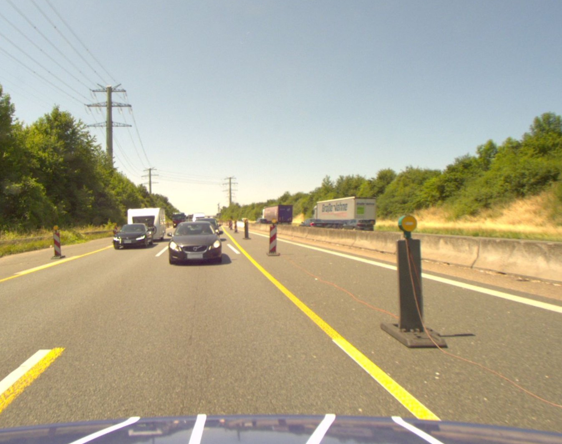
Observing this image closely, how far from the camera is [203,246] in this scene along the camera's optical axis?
478 inches

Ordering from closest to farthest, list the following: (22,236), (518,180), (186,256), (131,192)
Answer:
1. (186,256)
2. (22,236)
3. (518,180)
4. (131,192)

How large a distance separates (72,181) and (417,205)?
46.7 metres

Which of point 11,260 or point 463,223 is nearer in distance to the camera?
point 11,260

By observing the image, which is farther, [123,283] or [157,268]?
[157,268]

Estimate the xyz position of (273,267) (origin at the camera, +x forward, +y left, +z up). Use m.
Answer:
(12.56, 0.39, -1.48)

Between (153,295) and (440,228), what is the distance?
129 feet

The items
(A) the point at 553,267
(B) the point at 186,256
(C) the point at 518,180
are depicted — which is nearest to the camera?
(A) the point at 553,267

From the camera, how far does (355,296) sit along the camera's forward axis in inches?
319

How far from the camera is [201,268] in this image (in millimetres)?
12273

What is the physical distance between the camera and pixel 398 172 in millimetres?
73590

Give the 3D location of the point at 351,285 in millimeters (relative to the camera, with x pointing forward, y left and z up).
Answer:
(9309, -1489, -1467)

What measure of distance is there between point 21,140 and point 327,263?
32.2 meters

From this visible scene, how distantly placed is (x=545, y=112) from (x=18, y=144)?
60.7 meters

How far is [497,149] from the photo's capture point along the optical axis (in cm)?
6327

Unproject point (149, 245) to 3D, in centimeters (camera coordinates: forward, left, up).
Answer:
(2298, 852, -153)

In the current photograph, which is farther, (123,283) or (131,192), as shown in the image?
(131,192)

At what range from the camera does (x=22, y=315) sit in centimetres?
612

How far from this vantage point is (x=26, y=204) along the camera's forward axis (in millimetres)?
25609

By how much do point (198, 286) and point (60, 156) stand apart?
3756 cm

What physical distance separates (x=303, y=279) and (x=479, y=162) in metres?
60.2

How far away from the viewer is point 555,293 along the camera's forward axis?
341 inches

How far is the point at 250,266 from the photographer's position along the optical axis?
12896mm
